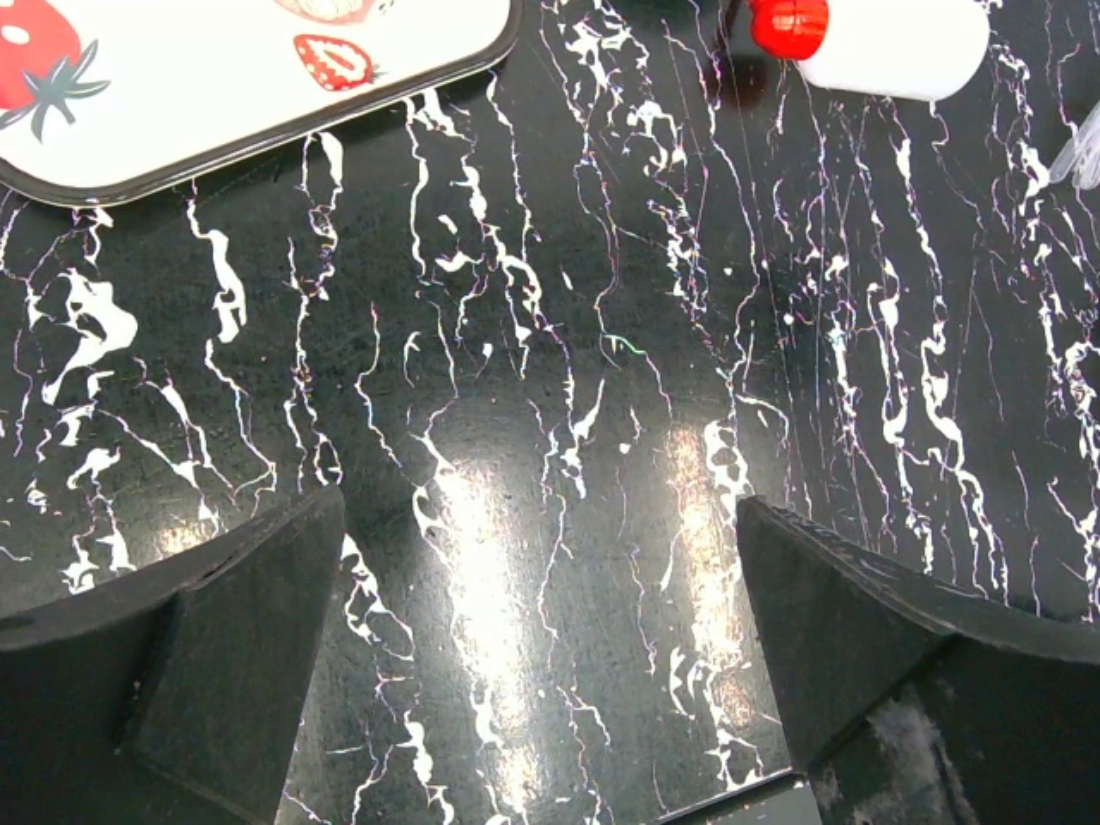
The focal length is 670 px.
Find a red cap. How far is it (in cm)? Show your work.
Pixel: (788, 26)
Edge pixels: (751, 30), (825, 30)
Size in the image = 825 − 751 = 74 px
True size ≈ 4.2 cm
Distance from the camera = focal length × true size / size in the image = 670 × 4.2 / 74 = 38.0 cm
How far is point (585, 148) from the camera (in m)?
0.373
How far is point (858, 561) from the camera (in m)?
0.104
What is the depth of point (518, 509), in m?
0.341
